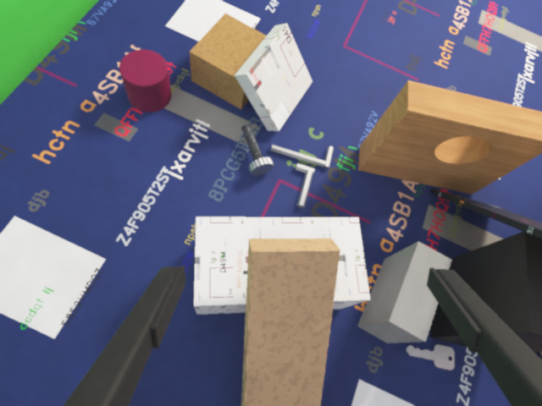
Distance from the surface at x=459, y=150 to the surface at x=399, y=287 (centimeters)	15.9
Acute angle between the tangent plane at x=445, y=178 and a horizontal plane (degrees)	90
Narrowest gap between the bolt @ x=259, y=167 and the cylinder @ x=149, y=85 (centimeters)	8.1
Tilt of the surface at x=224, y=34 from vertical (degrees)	90
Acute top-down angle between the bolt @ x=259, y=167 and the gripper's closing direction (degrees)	69
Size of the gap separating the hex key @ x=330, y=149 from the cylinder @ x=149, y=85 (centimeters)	11.7
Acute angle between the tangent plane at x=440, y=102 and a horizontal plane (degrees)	0
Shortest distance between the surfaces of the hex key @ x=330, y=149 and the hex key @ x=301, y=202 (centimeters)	0.5
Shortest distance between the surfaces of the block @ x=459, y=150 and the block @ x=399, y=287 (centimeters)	9.1
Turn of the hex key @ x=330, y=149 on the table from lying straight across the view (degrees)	15
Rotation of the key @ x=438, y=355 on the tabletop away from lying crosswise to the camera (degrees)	11
